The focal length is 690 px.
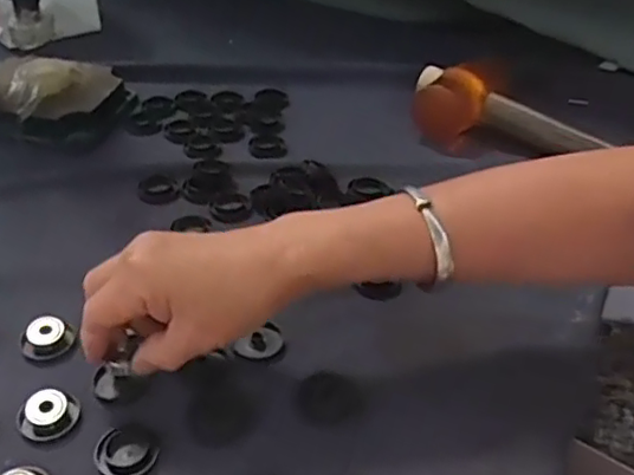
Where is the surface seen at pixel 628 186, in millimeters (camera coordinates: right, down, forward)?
(157, -26, 356)

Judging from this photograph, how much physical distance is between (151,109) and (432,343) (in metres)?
0.39

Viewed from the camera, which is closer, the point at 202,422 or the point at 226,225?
the point at 202,422

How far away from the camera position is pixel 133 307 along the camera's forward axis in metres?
0.35

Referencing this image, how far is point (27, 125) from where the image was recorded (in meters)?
0.61

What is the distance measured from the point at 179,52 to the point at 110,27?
100 mm

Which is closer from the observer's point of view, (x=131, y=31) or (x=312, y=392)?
(x=312, y=392)

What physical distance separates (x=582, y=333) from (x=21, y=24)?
519 mm

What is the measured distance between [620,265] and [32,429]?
332 mm

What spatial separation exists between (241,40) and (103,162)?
0.969ft

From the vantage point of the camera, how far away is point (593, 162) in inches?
14.82

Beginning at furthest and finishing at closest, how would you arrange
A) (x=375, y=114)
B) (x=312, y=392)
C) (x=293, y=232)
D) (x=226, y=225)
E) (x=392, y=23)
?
(x=392, y=23) → (x=375, y=114) → (x=226, y=225) → (x=312, y=392) → (x=293, y=232)

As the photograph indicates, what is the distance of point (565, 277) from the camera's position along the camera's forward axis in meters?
0.39

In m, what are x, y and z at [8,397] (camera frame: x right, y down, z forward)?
(-0.181, 0.094, 0.396)

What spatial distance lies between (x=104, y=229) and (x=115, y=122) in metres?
0.15

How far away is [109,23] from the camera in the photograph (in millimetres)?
841

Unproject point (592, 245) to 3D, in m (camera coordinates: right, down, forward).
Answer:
(0.144, 0.004, 0.370)

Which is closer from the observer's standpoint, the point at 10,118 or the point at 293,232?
the point at 293,232

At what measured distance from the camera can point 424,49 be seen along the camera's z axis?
944 millimetres

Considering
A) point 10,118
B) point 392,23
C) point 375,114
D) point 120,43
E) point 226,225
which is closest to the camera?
point 226,225

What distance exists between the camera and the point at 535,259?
0.38 meters

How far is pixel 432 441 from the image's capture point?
0.39 metres

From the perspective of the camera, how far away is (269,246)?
35.8 centimetres
